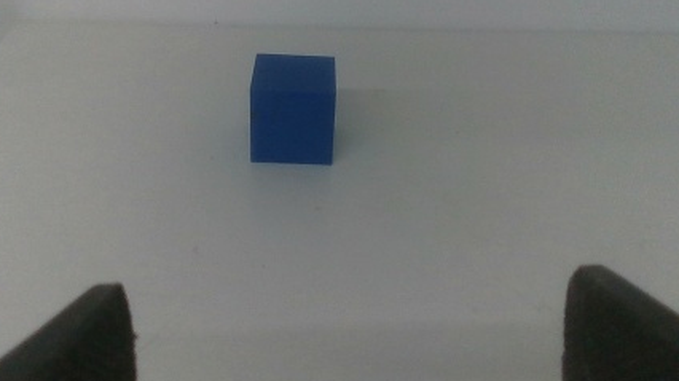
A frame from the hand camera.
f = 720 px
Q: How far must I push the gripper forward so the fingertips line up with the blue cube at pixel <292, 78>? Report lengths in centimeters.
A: 31.0 centimeters
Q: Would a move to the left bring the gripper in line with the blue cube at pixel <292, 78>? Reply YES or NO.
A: YES
